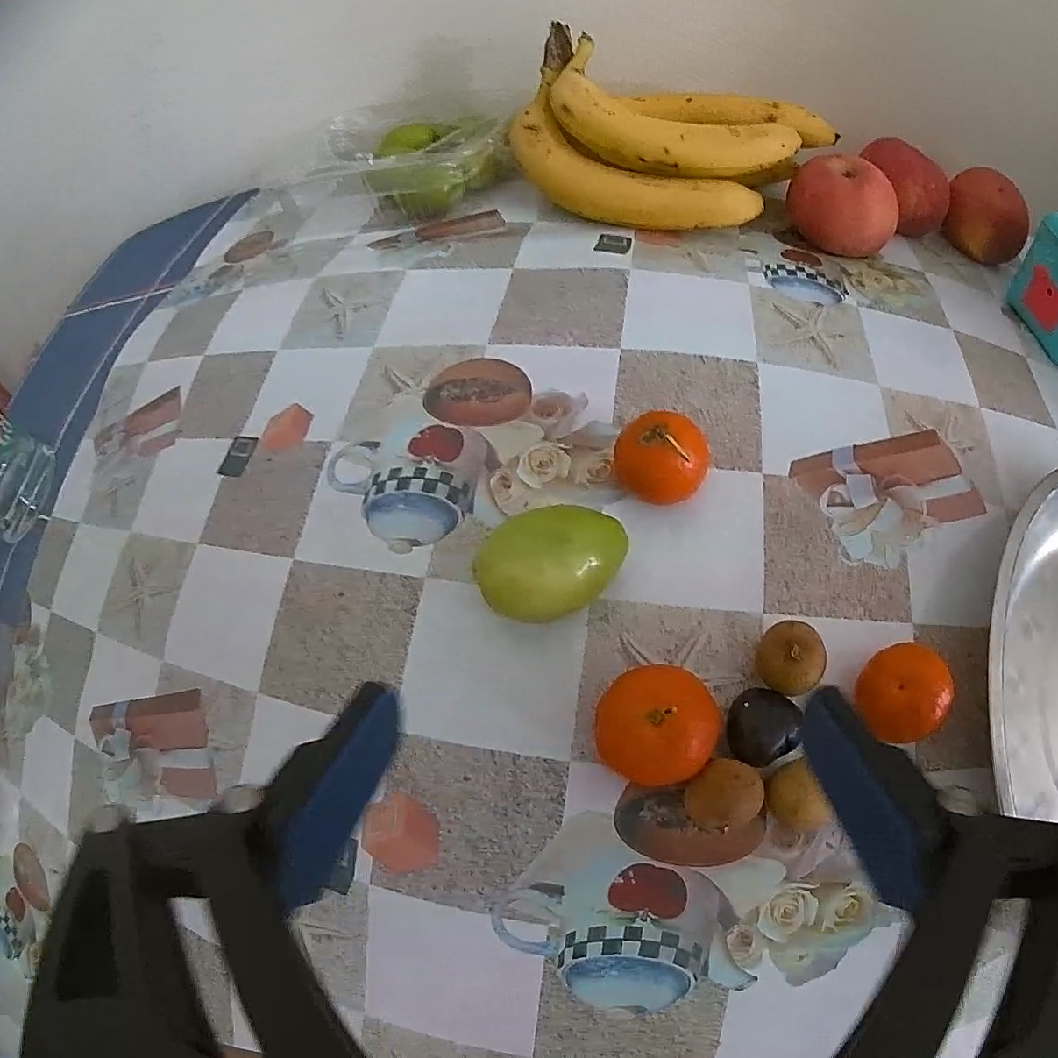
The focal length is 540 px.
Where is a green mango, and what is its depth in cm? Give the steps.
Pixel: (549, 561)
Edges: (480, 591), (624, 529)
Apparent size = √((624 - 480)² + (591 - 529)²) = 157 px
Actual size ≈ 5.4 cm
Depth = focal length × actual size / apparent size = 540 × 5.4 / 157 = 18.6 cm
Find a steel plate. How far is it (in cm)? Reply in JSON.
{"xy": [1055, 624], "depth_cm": 18.6}
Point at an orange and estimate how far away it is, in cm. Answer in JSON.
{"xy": [656, 720], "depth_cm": 15.2}
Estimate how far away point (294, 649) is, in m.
0.20
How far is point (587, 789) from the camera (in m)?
0.17
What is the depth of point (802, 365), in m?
0.25
